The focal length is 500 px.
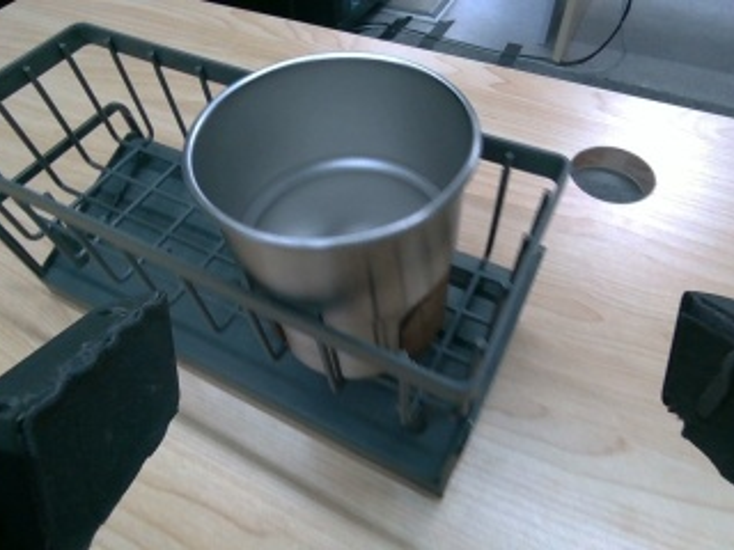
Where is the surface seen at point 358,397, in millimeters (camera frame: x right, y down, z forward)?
(-3, 51, 206)

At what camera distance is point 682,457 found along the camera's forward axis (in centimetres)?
20.1

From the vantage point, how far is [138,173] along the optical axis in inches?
10.53

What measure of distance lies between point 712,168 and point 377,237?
28.2 centimetres

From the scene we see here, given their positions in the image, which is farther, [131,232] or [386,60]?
[131,232]

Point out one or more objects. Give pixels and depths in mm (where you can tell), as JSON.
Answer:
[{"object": "steel cup", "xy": [336, 193], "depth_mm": 174}, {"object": "dark wire basket", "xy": [40, 173]}]

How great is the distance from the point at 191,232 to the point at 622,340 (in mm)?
217

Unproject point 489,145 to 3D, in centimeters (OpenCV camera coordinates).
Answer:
(4.1, -4.3, 16.6)

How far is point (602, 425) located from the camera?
0.21 metres

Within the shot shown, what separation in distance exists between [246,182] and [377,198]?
1.73 inches

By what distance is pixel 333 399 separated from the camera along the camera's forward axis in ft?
0.68

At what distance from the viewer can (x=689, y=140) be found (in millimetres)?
309

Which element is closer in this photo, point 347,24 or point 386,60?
point 386,60

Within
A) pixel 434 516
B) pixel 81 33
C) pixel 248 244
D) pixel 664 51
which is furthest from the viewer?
pixel 664 51

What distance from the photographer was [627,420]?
0.692ft

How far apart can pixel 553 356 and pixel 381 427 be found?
8.9 centimetres

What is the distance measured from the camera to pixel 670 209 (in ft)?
0.91

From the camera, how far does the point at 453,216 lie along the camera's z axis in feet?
0.41
